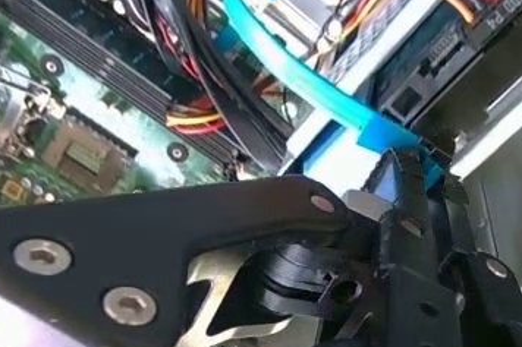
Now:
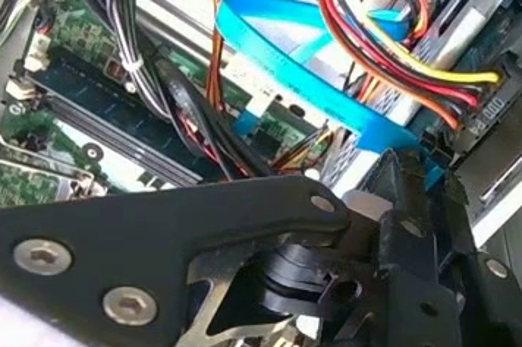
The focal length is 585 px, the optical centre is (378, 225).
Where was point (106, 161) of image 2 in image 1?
[66, 77]
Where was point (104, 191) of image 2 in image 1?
[62, 111]
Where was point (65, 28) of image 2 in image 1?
out of view
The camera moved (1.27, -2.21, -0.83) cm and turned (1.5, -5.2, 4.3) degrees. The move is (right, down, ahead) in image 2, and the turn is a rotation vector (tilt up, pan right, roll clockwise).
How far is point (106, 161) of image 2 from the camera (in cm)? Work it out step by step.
Match in image 1: (66, 77)
Lens distortion: small
With the camera's turn undone = (66, 77) rotated by (-1.5, 5.2, -4.3) degrees = (124, 120)
Parallax in y = 120 - 161 = -41 px
Pixels from centre = 120 - 225 = -105 px
Depth = (focal length · move down - pixels from centre · move ahead) / parallax = (585 · (-2.21) - (-105) · (-0.83)) / (-41) = (-1292.85 - 87.15) / (-41) = -1380 / (-41) = 33.7 cm
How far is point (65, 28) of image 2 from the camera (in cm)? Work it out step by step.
Match in image 1: out of view, so can't triangulate
Estimated depth ≈ 28.5 cm
